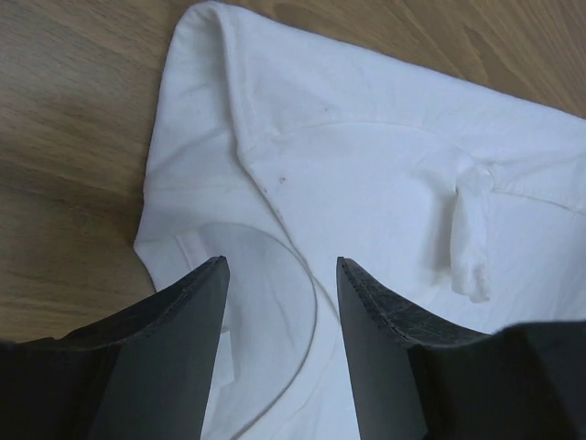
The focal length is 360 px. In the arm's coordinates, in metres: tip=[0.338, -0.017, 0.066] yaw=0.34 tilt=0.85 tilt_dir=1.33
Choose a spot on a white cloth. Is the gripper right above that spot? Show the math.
White cloth: pixel (306, 150)
Spot straight below the gripper: (231, 237)
Error right in the image ≈ 0.048 m
Error up in the image ≈ 0.046 m
Image right, in the arm's axes = (cos(yaw), sin(yaw)) = (cos(0.34), sin(0.34)) = (0.943, 0.333)
Image up, in the arm's axes = (-sin(yaw), cos(yaw)) = (-0.333, 0.943)
Move = error right × image right + error up × image up = 0.048 × (0.943, 0.333) + 0.046 × (-0.333, 0.943) = (0.030, 0.059) m
Target = tip + move = (0.338, -0.017) + (0.030, 0.059) = (0.368, 0.042) m
Distance to move = √(0.030² + 0.059²) = 0.066 m
Lined up (within 0.02 m)? 0.066 ≥ 0.02, so no
